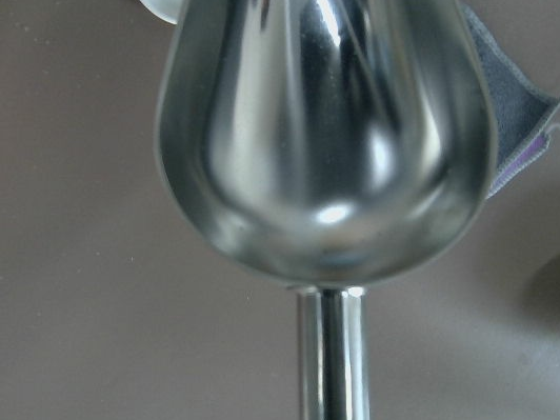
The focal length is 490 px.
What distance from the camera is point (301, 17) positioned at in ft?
0.37

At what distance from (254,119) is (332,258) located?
3.8cm

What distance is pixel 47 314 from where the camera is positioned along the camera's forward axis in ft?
1.15

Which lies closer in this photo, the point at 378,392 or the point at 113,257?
the point at 113,257

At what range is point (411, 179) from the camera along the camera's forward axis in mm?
120

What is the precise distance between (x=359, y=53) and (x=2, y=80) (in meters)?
0.27

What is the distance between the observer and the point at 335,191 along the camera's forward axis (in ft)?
0.38

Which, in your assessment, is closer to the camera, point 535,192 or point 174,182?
point 174,182

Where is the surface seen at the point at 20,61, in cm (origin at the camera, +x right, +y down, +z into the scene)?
(-15.8, -9.0, 29.9)

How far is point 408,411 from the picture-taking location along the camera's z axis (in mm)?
412

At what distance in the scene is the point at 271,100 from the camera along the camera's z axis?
0.12 metres

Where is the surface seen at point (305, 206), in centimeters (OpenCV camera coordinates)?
(0.6, -0.1, 11.6)

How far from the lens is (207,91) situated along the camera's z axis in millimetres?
123

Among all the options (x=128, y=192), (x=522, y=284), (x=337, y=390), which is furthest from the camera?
(x=522, y=284)

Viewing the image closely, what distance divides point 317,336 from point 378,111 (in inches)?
2.17

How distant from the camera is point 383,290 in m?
0.37

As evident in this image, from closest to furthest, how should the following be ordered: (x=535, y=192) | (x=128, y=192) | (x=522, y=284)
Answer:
(x=128, y=192) < (x=535, y=192) < (x=522, y=284)

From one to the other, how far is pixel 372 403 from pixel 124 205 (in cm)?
25.7

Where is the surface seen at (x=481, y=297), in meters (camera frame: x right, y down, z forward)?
(0.161, 0.070, 0.386)

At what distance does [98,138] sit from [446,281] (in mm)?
275

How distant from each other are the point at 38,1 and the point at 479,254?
346 millimetres

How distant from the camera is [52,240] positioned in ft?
1.10

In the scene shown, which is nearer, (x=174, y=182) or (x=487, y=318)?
(x=174, y=182)
